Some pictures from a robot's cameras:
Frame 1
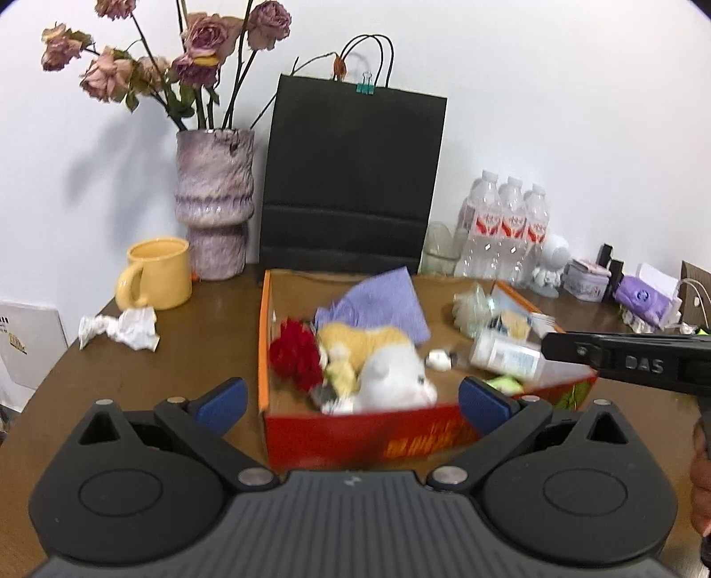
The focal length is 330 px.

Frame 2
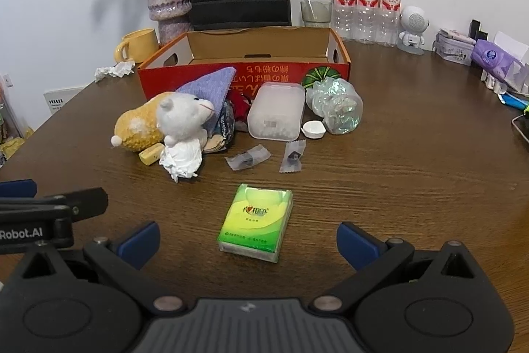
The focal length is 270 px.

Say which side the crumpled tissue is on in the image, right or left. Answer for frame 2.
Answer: left
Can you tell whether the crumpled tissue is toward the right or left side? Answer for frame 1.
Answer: left
